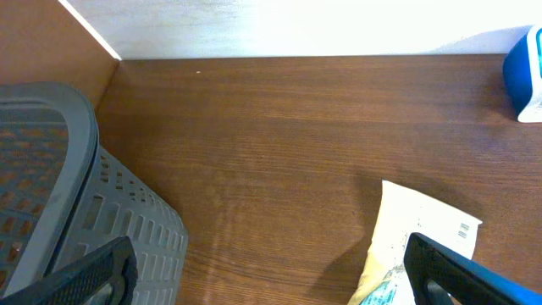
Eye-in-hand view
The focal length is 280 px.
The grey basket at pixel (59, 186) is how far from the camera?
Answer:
around 18 cm
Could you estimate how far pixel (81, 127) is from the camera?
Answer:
around 19 cm
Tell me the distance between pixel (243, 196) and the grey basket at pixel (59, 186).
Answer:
around 30 cm
